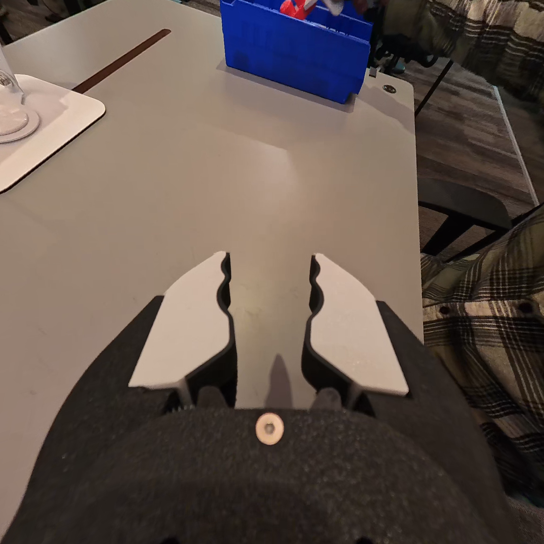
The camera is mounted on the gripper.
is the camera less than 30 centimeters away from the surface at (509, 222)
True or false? false
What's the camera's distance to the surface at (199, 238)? 28.5 centimeters
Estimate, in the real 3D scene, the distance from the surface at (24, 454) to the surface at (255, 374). 18.5 centimeters
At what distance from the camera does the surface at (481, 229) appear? 147.3 centimeters
